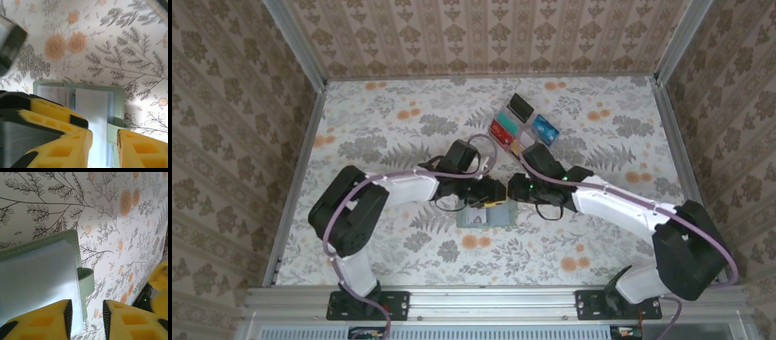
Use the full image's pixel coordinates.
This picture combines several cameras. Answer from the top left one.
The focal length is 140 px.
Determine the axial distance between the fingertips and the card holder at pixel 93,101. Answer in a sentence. Looking down the gripper's axis, the fingertips are behind the card holder at pixel 93,101 by 69 mm.
